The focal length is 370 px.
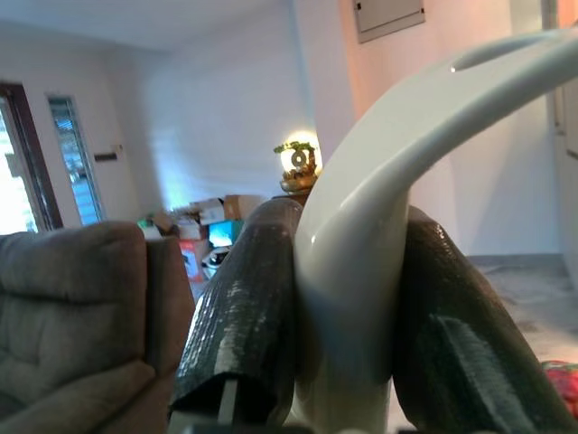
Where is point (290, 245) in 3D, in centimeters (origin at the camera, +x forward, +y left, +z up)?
(6.7, 0.0, -0.6)

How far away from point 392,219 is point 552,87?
0.033 metres

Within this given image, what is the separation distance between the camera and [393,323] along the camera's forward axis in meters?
0.065

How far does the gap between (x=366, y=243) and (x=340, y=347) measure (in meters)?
0.022

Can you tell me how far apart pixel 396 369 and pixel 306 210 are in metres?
0.032

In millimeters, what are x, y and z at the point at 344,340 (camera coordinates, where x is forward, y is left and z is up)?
(65, -10, -23)

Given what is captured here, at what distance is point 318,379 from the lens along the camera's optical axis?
0.070m

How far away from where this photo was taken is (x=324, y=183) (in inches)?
2.57

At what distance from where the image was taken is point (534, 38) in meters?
0.063

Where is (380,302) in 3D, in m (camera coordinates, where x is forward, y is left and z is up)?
(0.062, -0.015, -0.015)

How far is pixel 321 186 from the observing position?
0.066m

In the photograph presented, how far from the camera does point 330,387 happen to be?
7.0cm

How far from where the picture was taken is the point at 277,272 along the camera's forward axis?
6.0cm

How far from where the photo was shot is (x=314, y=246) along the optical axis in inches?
2.37

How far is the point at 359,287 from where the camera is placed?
60 mm
